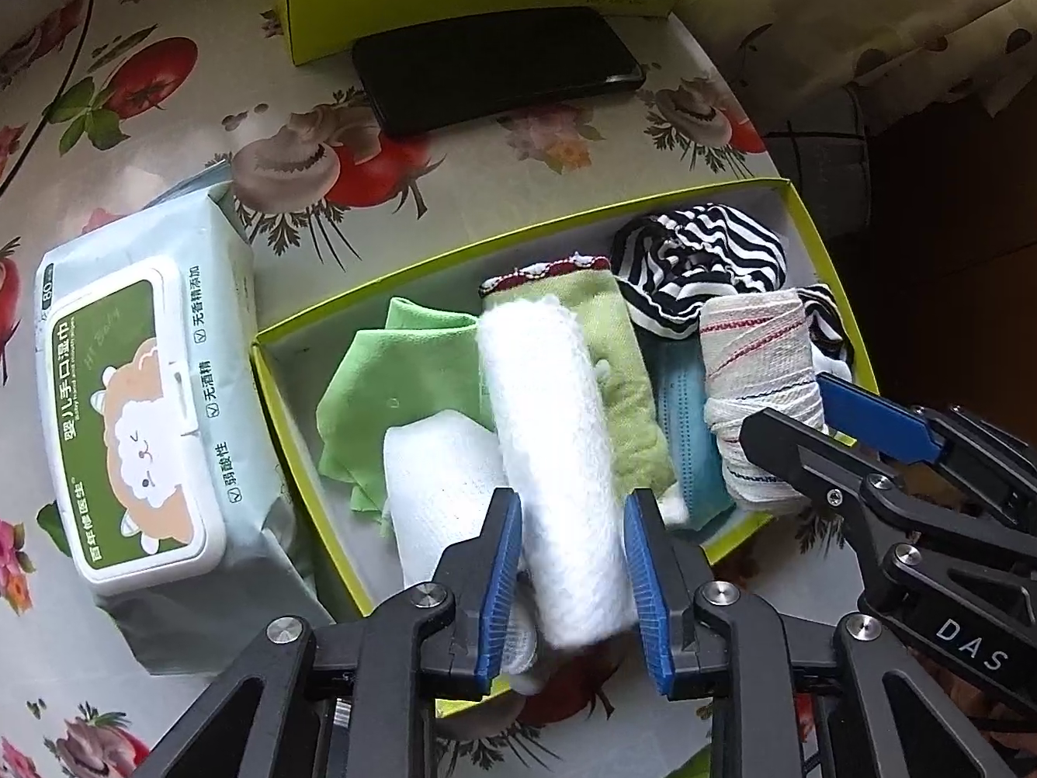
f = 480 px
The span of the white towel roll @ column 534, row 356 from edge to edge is 0.029 m.
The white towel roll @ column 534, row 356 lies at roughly 0.136 m from the camera.
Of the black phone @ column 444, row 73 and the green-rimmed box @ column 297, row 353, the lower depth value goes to the green-rimmed box.
